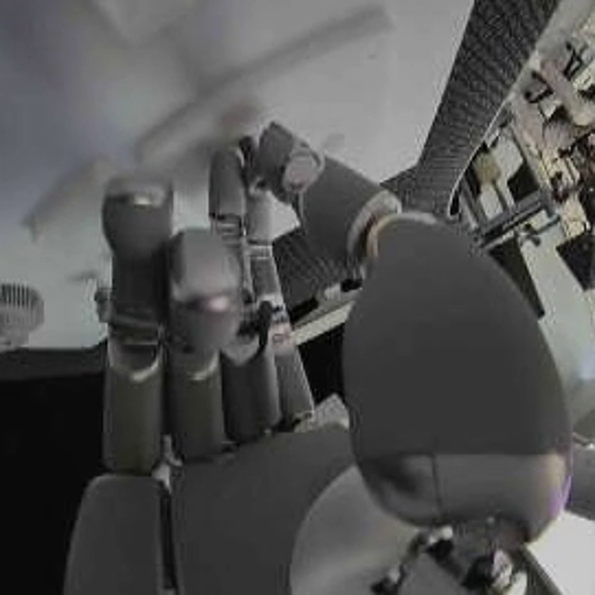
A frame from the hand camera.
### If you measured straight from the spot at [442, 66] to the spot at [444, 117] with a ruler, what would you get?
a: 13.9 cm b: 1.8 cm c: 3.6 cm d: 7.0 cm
d

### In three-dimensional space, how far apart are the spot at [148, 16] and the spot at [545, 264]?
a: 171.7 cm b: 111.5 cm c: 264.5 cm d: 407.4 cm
d

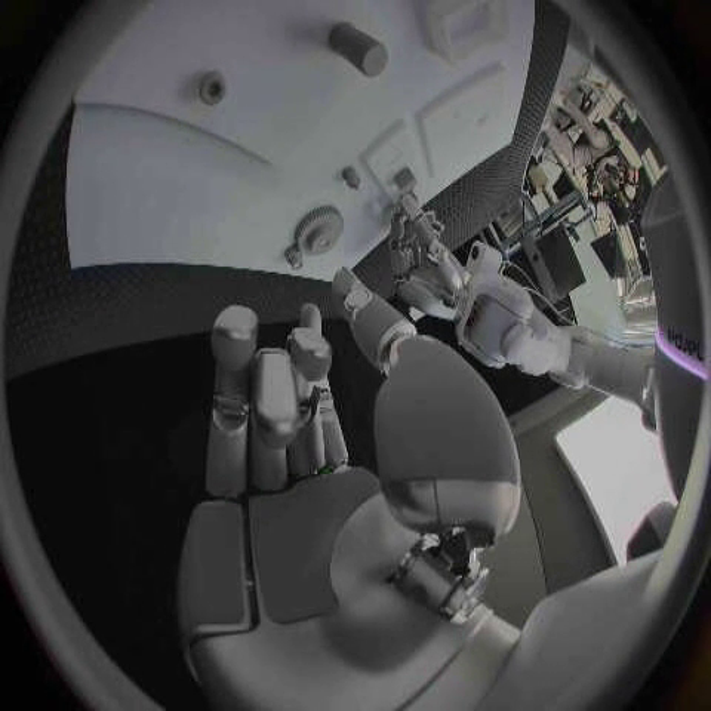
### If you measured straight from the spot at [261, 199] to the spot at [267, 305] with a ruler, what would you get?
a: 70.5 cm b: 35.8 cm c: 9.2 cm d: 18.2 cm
d

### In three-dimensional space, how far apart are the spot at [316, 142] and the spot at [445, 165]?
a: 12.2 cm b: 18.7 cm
b

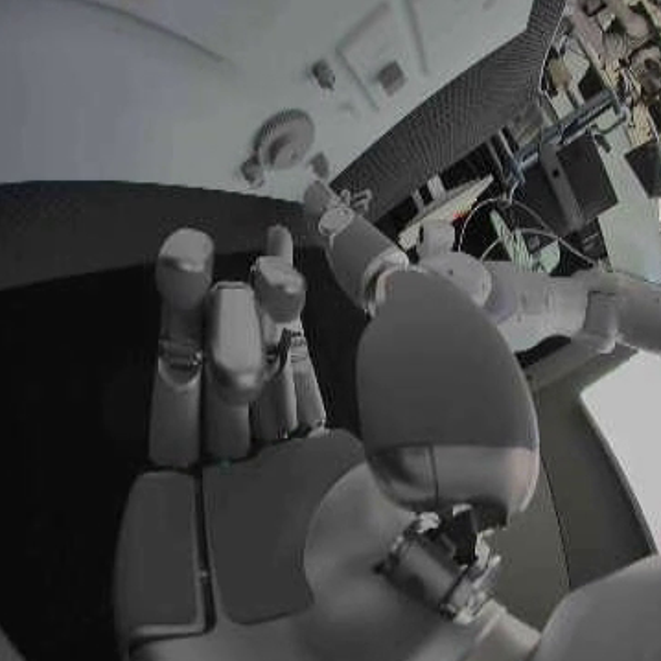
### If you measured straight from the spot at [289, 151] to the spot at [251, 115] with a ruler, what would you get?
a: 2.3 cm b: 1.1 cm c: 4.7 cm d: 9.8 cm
c

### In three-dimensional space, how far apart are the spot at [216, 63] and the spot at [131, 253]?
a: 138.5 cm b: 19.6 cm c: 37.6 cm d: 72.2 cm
b

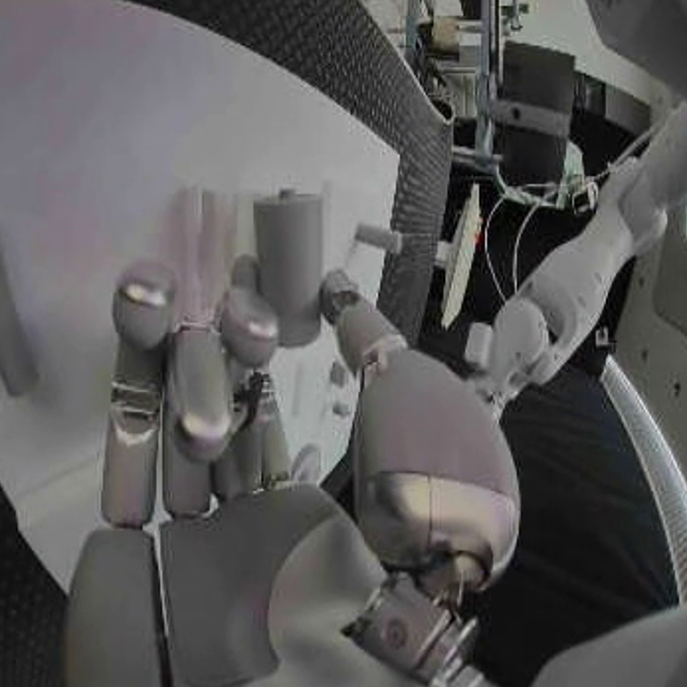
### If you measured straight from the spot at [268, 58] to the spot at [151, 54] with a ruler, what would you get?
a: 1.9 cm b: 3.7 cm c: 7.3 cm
c

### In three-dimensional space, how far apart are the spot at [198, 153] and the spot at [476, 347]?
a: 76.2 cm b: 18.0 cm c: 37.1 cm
c

